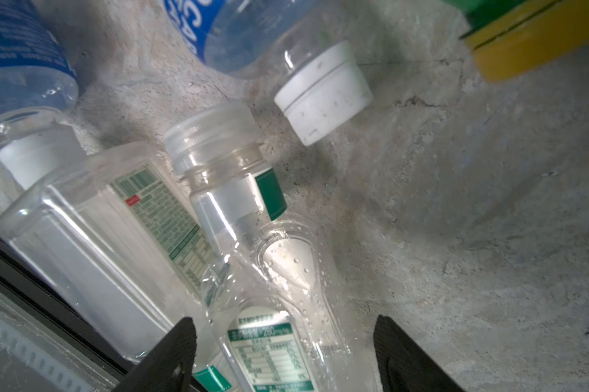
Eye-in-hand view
Q: The gripper must shift which way to line up with the yellow cap at (563, 16), left or right?
A. left
B. right
A: B. right
Q: in gripper-cam coordinates, is the yellow cap at (563, 16) an up move or a down move?
A. up
B. down
A: A. up
Q: How far is it, along the gripper's heading, from the fingertips to the yellow cap at (563, 16) in inches?
A: 0.4 inches.
